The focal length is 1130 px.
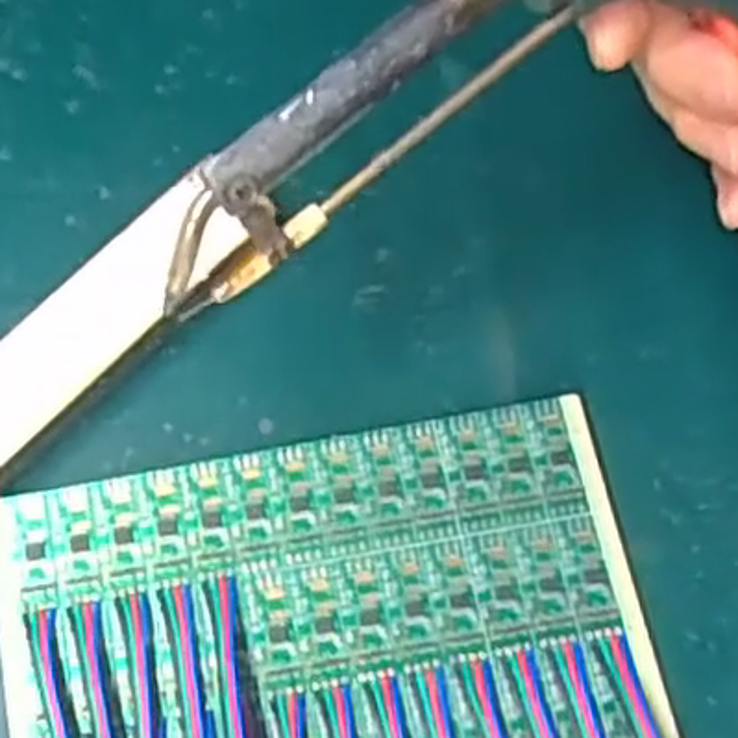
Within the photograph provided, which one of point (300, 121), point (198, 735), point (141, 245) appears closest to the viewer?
point (300, 121)

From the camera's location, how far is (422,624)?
30.1 cm

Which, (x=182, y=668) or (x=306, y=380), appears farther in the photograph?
(x=306, y=380)

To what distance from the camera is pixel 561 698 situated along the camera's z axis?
300mm

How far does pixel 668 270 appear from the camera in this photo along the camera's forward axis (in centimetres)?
34.3

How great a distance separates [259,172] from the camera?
0.821 ft

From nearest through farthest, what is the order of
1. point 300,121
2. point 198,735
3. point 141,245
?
1. point 300,121
2. point 198,735
3. point 141,245

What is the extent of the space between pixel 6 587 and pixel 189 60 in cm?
17.6

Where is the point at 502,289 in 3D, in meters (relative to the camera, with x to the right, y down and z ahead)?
(0.038, -0.024, 0.344)

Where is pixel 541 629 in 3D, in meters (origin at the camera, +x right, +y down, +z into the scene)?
(0.044, 0.068, 0.304)

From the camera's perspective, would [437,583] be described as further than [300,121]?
Yes

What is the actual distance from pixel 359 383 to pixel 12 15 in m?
0.166

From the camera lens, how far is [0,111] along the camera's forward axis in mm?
344

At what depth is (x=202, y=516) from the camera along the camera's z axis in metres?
0.302

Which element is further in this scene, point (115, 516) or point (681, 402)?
point (681, 402)

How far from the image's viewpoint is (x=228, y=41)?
36.3 centimetres

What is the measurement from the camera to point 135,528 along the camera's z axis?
0.299 m

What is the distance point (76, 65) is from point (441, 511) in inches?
7.15

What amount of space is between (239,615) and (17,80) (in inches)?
7.24

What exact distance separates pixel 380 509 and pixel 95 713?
0.092m

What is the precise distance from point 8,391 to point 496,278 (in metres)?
0.147

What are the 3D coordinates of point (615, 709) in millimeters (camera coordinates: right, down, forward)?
(61, 87, 300)

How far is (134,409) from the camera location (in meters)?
0.319
